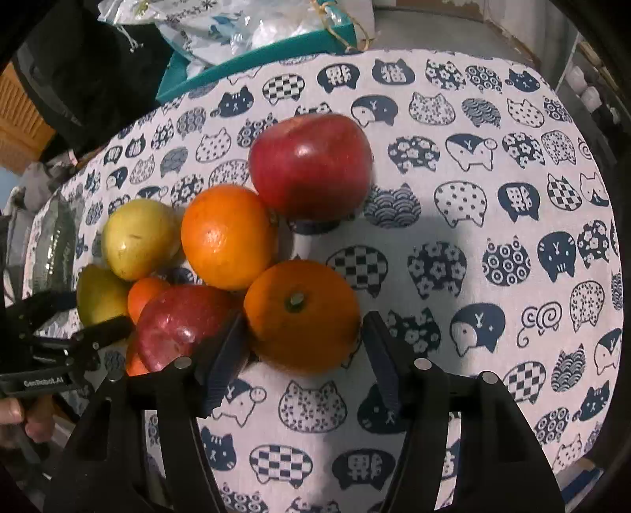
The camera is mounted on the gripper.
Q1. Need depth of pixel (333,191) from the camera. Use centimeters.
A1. approx. 12.0 cm

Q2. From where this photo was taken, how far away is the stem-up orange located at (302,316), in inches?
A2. approx. 4.1 in

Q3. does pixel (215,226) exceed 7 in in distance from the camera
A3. no

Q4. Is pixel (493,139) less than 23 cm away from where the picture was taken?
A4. yes

